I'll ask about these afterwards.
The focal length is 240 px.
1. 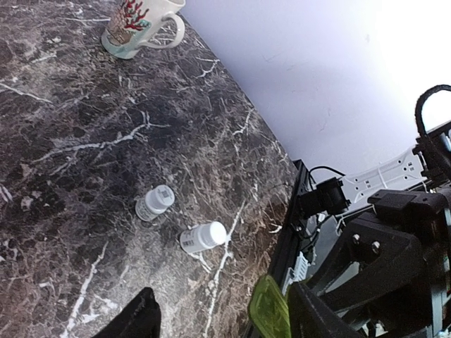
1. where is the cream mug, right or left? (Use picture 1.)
left
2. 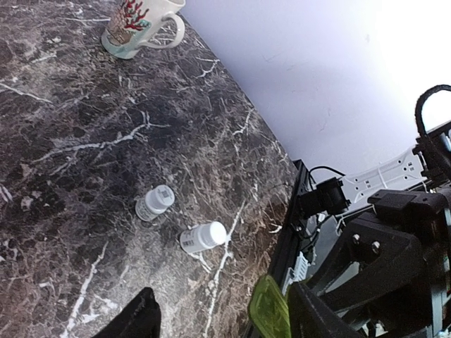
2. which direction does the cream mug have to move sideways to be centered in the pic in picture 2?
right
